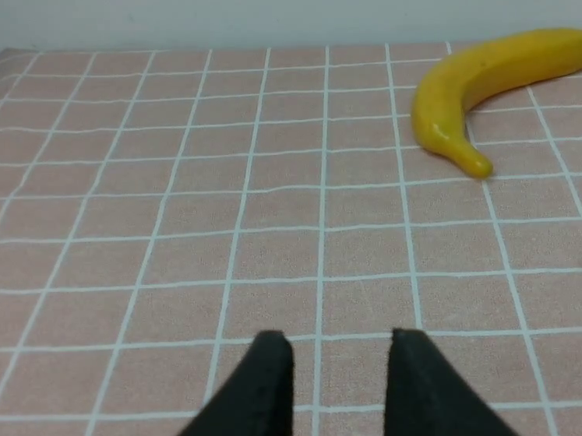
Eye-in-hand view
* **pixel 551,283 camera depth (millimeters):** 329
* **pixel 32,86 camera depth (millimeters):** 531
* **pixel 3,160 camera depth (millimeters):** 456
* **pixel 25,400 camera depth (millimeters):** 310
* **pixel 248,89 camera depth (millimeters):** 498
* **pixel 361,61 camera depth (millimeters):** 516
